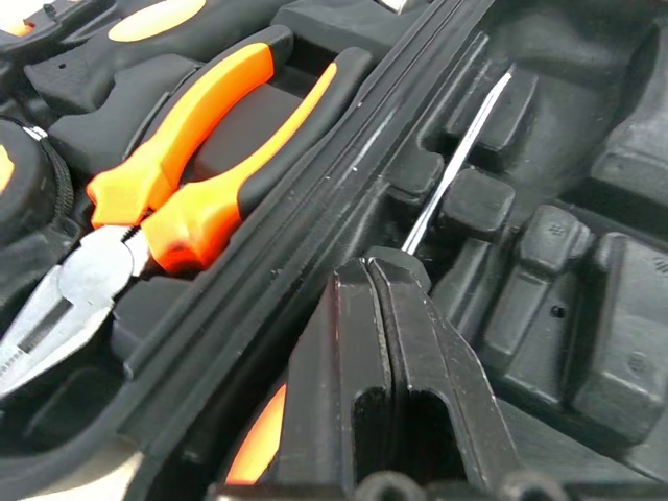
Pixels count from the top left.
the point at column 49, row 418 vs the point at column 317, row 356 nearer camera: The point at column 317, row 356.
closer: the point at column 626, row 160 or the point at column 281, row 229: The point at column 281, row 229.
camera-to-point at column 50, row 272 distance: 10.9 centimetres.
sensor-to-point at column 336, row 149 distance: 11.8 centimetres.
Euclidean the point at column 281, row 229–the point at column 626, row 160: 11.2 centimetres.
distance camera to the point at column 486, row 265: 10.8 centimetres.
